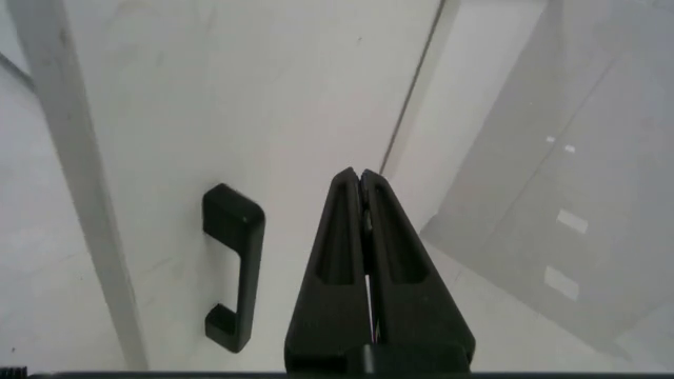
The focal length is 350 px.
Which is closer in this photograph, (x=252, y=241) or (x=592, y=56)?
(x=252, y=241)

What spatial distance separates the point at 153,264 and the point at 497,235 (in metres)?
1.063

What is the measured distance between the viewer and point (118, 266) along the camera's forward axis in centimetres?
11.4

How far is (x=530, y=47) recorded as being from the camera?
0.795 meters

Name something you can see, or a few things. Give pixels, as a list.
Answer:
- black door handle (250, 270)

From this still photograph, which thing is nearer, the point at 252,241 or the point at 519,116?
the point at 252,241

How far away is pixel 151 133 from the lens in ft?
0.336

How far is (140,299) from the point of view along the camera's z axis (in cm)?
12.7

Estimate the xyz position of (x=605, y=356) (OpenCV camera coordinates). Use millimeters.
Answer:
(708, 439, 890)

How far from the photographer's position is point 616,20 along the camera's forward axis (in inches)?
28.14

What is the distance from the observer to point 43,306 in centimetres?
71.3

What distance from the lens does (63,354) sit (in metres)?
0.653

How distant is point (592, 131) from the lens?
817 millimetres

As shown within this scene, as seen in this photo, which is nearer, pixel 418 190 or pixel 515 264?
pixel 418 190

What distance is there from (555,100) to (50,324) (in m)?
1.225

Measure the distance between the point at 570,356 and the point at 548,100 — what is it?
2.151ft

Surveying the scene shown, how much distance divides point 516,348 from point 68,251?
44.66 inches

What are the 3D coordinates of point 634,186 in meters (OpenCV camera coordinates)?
(0.721, -0.006, 0.817)
